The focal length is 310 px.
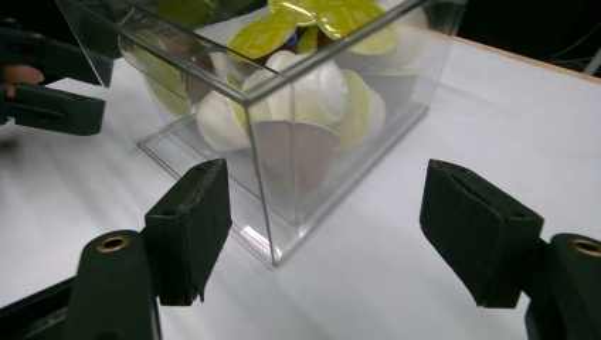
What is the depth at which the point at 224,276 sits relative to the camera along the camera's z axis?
0.558 feet

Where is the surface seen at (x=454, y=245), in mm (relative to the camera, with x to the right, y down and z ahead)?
(41, 20, 82)

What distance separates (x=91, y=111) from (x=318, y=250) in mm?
153

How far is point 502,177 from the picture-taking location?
0.213 meters

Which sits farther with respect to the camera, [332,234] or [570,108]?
[570,108]

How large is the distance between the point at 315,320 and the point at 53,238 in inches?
6.55

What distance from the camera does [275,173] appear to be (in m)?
0.122

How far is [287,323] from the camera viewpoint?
6.03 inches

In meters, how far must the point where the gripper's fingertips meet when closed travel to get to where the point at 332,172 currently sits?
0.059

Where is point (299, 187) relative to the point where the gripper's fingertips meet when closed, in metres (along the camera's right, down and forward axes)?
(-0.009, 0.002, 0.035)

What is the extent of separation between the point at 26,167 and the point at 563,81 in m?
0.468

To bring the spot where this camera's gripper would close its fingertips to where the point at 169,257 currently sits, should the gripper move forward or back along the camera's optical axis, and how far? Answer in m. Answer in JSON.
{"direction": "back", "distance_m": 0.045}

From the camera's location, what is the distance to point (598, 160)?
223 mm

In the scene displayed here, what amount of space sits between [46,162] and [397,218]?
0.260 m

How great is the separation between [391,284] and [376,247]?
22 mm

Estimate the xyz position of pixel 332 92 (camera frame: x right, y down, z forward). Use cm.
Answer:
(1.3, -3.1, 12.6)

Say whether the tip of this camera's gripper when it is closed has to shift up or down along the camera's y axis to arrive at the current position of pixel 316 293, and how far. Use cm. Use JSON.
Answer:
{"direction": "down", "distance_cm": 5.9}

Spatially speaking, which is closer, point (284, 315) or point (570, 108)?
point (284, 315)

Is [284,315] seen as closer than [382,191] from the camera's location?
Yes

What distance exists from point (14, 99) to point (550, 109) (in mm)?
380

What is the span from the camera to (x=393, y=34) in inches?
5.60

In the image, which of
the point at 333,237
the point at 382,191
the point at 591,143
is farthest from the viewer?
the point at 591,143

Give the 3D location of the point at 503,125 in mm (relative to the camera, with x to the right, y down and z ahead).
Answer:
(167, -36, 251)

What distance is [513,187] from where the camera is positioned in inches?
8.17

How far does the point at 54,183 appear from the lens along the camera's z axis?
0.218m

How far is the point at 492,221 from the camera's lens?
69 mm

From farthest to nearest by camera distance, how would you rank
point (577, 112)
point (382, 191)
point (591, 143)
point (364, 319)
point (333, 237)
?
1. point (577, 112)
2. point (591, 143)
3. point (382, 191)
4. point (333, 237)
5. point (364, 319)
